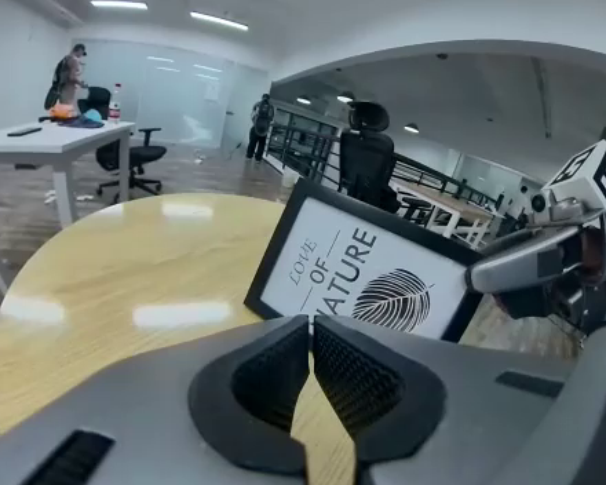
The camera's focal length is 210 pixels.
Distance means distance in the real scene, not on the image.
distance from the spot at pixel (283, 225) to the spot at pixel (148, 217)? approx. 0.28 meters
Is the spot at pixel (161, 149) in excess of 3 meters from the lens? no
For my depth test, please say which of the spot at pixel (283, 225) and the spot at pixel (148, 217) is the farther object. the spot at pixel (148, 217)
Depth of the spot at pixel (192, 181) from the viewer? approx. 2.58 meters
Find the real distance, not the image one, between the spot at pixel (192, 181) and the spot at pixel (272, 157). approx. 2.66 meters
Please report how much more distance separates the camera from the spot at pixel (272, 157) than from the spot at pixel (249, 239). approx. 4.44 meters
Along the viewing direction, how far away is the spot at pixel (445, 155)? approx. 6.11 meters
